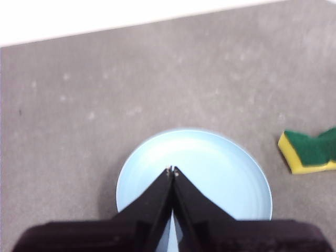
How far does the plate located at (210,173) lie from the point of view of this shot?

around 35.5 centimeters

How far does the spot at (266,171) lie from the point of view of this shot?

around 36.9 centimeters

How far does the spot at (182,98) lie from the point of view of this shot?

around 48.4 centimeters

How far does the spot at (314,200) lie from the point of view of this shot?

around 33.8 centimeters

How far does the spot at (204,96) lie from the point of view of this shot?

around 49.2 centimeters

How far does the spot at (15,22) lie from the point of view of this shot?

around 57.7 centimeters

